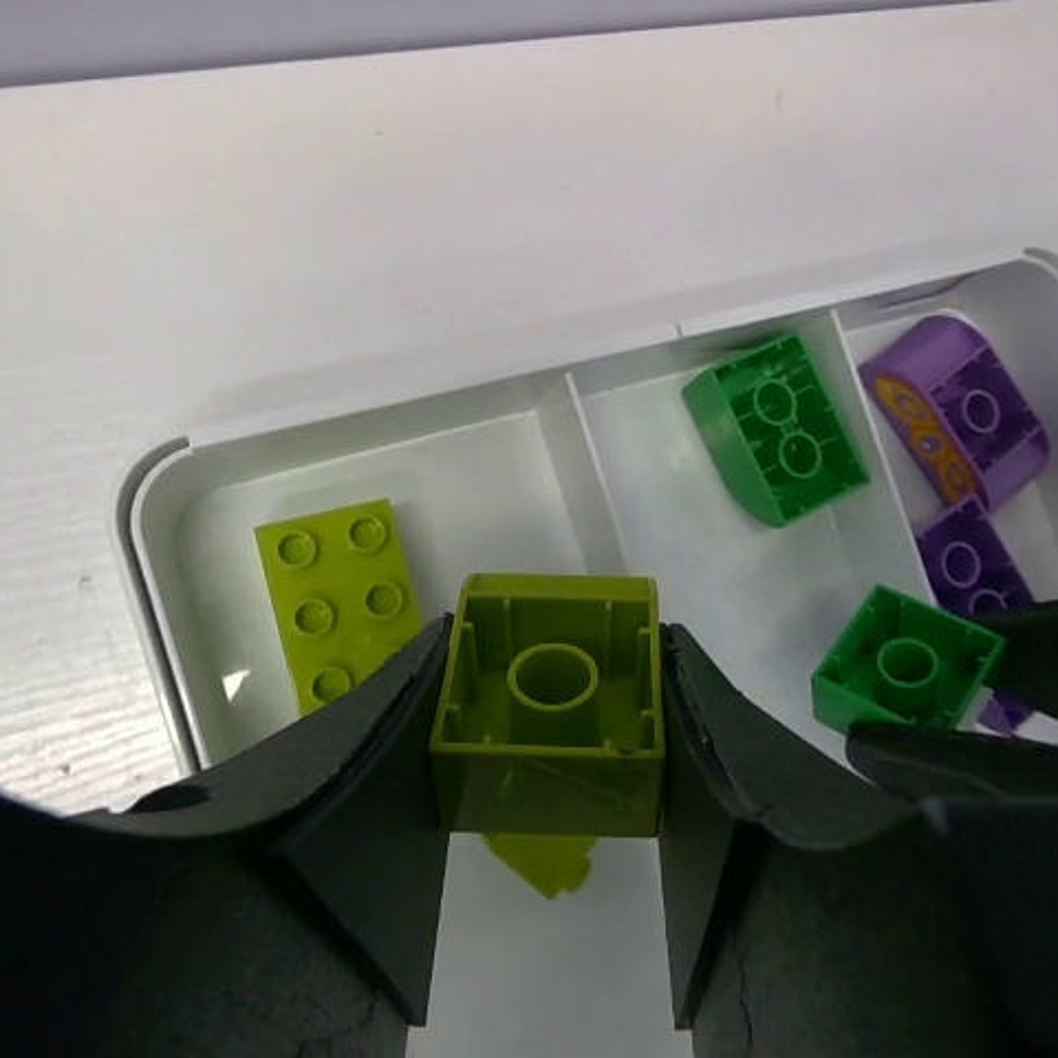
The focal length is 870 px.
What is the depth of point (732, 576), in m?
0.25
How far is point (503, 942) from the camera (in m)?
0.22
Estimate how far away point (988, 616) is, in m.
0.20
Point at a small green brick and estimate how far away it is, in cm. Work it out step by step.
Position in the image: (333, 563)
Edge pixels: (278, 621), (410, 587)
Size in the image = sqrt((410 - 278)^2 + (621 - 587)^2) = 136 px
True size ≈ 3.1 cm
Distance from the camera = focal length * true size / size in the image = 870 * 3.1 / 136 = 19.8 cm
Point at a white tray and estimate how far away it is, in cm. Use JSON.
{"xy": [543, 450], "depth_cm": 24.1}
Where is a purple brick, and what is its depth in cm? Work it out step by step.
Position in the image: (940, 384)
Edge pixels: (906, 333), (1013, 493)
Size in the image = sqrt((1013 - 906)^2 + (493 - 333)^2) = 192 px
True size ≈ 5.9 cm
Distance from the camera = focal length * true size / size in the image = 870 * 5.9 / 192 = 26.7 cm
